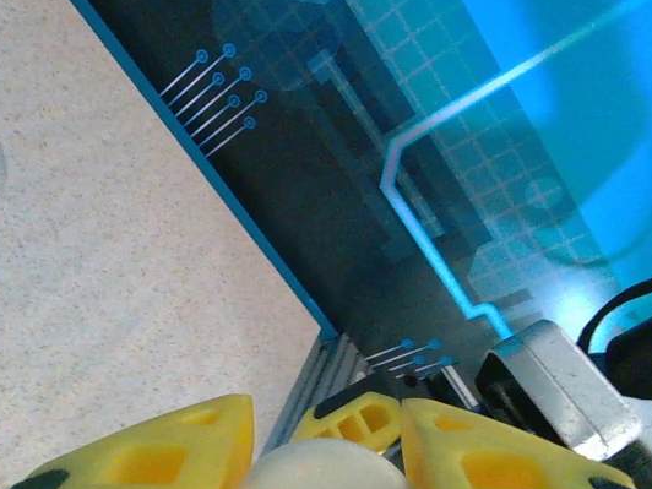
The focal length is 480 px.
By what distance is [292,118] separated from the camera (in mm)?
660

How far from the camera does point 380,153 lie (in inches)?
25.49

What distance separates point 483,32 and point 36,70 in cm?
51.3

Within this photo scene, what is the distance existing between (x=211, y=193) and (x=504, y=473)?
664 mm

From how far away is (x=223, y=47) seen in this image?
0.642m

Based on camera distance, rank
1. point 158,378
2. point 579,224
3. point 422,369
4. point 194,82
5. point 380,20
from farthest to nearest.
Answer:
point 422,369
point 194,82
point 579,224
point 380,20
point 158,378

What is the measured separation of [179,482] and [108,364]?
0.449 metres

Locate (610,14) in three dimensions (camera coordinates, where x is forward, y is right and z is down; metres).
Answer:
(0.503, 0.300, -0.242)

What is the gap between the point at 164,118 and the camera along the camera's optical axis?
2.263 feet

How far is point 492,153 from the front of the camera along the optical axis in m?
0.607

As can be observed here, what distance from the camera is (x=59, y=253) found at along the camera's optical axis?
46.6 centimetres

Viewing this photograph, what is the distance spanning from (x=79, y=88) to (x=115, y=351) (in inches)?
12.94

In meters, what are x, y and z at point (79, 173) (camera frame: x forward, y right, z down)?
(0.523, -0.275, -0.079)

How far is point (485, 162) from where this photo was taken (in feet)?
2.012

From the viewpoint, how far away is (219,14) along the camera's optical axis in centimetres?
62.3

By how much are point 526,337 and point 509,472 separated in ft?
0.341

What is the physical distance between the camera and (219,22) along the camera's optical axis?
628mm

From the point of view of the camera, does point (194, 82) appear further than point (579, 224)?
Yes

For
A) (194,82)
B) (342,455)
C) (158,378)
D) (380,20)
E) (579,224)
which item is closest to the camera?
(342,455)

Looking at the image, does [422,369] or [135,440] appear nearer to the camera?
[135,440]

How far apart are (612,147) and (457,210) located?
0.635 feet

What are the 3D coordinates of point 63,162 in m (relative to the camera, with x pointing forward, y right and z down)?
(0.514, -0.288, -0.090)

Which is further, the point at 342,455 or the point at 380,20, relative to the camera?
the point at 380,20
